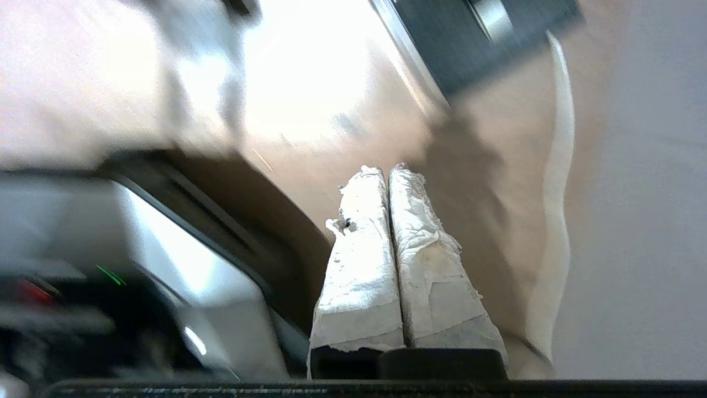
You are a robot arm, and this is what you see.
Q1. Give me the direct distance from the point at (x=523, y=223) to the point at (x=582, y=76). Report lengths in mm.
A1. About 236 mm apart.

Q2. Give me the direct distance from the point at (x=453, y=172) to the point at (x=339, y=175). Report lengths in mm.
A2. About 181 mm apart.

Q3. Give me the direct distance from the point at (x=126, y=238) to the point at (x=548, y=266). Report lengths in mm.
A3. About 622 mm apart.

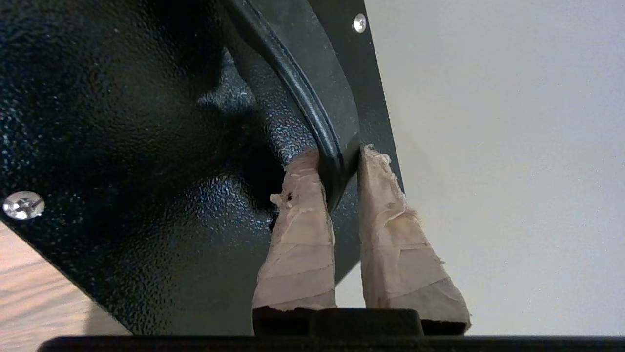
Q4. Give me the direct distance from the point at (x=432, y=163) to the point at (x=425, y=109). Report lengths in mm.
A4. About 62 mm apart.

Q5. Give me the direct distance from the point at (x=434, y=131) to the point at (x=404, y=89). Report lengths in mm.
A5. About 58 mm apart.

